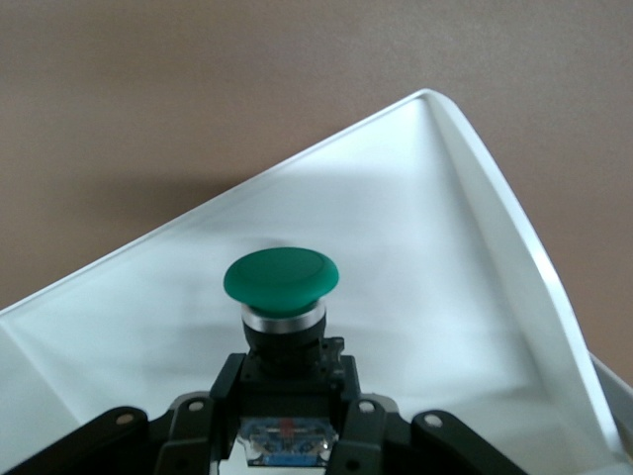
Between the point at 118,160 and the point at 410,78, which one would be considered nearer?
the point at 410,78

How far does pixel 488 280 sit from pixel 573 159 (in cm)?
9.4

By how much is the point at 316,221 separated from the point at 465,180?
95 mm

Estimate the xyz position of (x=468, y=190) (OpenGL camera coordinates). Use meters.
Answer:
(0.093, 0.030, -0.237)

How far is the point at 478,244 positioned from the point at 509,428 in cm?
11.1

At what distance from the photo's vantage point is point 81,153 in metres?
0.260

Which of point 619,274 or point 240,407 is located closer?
point 240,407

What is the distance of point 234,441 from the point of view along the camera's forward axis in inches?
5.74

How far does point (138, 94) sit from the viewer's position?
0.247m

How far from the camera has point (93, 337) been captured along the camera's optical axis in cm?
27.0

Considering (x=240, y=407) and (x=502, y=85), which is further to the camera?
(x=502, y=85)

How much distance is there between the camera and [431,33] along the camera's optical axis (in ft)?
0.749

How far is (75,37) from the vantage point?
0.781 feet

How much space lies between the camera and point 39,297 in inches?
10.47

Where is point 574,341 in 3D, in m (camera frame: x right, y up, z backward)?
(0.103, -0.041, -0.153)

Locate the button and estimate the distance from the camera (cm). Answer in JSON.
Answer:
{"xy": [282, 277], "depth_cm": 14.0}

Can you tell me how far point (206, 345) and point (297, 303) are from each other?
0.161 m

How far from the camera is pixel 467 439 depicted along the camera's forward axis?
0.330 ft
